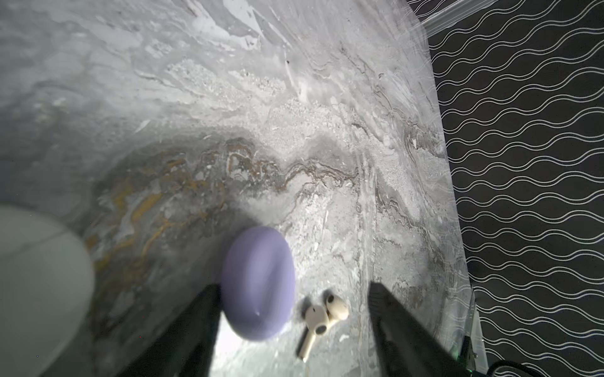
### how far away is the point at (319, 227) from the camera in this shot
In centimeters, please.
17.2 centimeters

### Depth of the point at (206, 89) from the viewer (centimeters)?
11.8 centimeters

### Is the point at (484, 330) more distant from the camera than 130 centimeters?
No

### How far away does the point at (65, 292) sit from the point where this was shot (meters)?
0.061 meters

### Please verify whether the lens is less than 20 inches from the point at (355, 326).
Yes

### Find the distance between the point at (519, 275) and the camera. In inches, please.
21.6 inches

